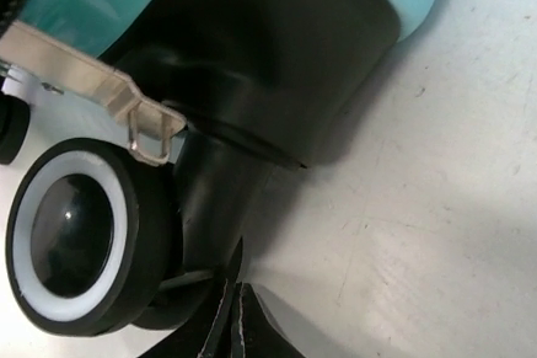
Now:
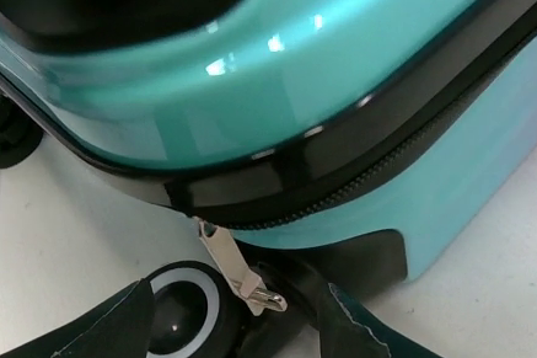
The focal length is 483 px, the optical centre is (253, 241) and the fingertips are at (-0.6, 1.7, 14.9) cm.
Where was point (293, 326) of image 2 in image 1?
[240, 178]
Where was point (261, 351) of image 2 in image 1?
[215, 233]
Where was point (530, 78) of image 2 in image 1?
out of view
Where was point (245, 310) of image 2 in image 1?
[165, 175]
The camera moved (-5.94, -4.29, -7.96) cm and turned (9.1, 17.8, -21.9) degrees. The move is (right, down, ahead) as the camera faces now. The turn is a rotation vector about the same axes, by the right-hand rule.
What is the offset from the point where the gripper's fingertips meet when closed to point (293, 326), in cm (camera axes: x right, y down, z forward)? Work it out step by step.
Match in image 1: (240, 178)
Lens distortion: small
Corrected for the turn = (240, 178) rotated by (-9.1, -17.8, 21.9) degrees = (99, 223)
Parallax in x = 99 - 293 = -194 px
Pixels from centre = 99 - 253 = -154 px
Depth = (focal length * move right - pixels from centre * move ahead) / parallax = (483 * (-5.94) - (-154) * (-7.96)) / (-194) = (-2869.02 - 1225.84) / (-194) = -4094.86 / (-194) = 21.1 cm
Right of the camera = (x - centre x) * depth / focal length = (293 - 253) * 21.1 / 483 = 1.7 cm
Down from the camera = (y - centre y) * depth / focal length = (326 - 241) * 21.1 / 483 = 3.7 cm
Offset = (right, down, depth) - fingertips = (1.7, 3.7, 21.1) - (-0.6, 1.7, 14.9) = (2.3, 2.0, 6.2) cm
Would closing now pinch that exact spot? no
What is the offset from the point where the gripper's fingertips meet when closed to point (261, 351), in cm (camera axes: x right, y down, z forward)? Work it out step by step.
Match in image 1: (215, 233)
Lens distortion: small
Corrected for the turn = (215, 233) rotated by (-9.1, -17.8, 21.9) degrees = (49, 266)
Parallax in x = 49 - 261 = -212 px
Pixels from centre = 49 - 253 = -204 px
Depth = (focal length * move right - pixels from centre * move ahead) / parallax = (483 * (-5.94) - (-204) * (-7.96)) / (-212) = (-2869.02 - 1623.84) / (-212) = -4492.86 / (-212) = 21.2 cm
Right of the camera = (x - centre x) * depth / focal length = (261 - 253) * 21.2 / 483 = 0.4 cm
Down from the camera = (y - centre y) * depth / focal length = (351 - 241) * 21.2 / 483 = 4.8 cm
Offset = (right, down, depth) - fingertips = (0.4, 4.8, 21.2) - (-0.6, 1.7, 14.9) = (1.0, 3.1, 6.3) cm
Would closing now pinch that exact spot? no
